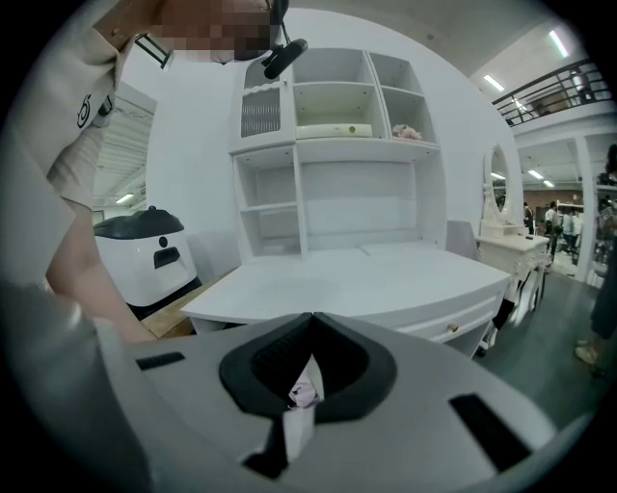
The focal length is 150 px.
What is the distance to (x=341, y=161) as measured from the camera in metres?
0.754

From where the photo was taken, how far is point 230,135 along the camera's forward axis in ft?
1.656

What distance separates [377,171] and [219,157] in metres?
0.985

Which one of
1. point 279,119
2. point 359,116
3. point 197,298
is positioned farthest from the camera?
point 359,116

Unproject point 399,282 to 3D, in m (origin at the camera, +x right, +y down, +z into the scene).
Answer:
(0.250, 0.109, 0.370)

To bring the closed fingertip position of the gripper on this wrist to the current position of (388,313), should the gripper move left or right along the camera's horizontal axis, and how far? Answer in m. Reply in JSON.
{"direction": "right", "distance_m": 0.165}

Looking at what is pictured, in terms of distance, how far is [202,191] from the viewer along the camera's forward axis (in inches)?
32.04

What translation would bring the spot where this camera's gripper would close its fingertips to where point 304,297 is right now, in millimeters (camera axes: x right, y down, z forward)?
(-11, 80, 248)

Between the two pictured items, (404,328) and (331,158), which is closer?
(404,328)

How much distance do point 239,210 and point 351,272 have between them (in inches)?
20.48

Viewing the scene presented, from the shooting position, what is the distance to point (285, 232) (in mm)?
842

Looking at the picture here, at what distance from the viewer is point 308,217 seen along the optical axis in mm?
825

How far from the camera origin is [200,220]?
0.856 meters

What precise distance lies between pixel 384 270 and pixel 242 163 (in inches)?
29.67

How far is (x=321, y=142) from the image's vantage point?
532 millimetres

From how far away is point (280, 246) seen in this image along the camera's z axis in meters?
0.851

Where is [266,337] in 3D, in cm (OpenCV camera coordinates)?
(-2.4, 5.1, 6.9)

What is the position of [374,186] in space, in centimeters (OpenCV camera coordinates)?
(36.6, -33.7, 77.6)

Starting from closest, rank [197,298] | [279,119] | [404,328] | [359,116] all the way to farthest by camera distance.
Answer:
1. [404,328]
2. [197,298]
3. [279,119]
4. [359,116]

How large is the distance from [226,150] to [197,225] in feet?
1.785

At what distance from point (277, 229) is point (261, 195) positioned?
21.7cm

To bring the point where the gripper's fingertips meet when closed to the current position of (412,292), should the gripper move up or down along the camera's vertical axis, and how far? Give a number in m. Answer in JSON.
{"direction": "down", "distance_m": 0.068}

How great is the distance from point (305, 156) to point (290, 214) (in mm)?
321

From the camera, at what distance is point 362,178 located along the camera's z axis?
77.0 cm

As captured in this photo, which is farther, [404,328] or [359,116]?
[359,116]

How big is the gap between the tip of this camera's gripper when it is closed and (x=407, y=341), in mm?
74

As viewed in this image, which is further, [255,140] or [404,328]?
[255,140]
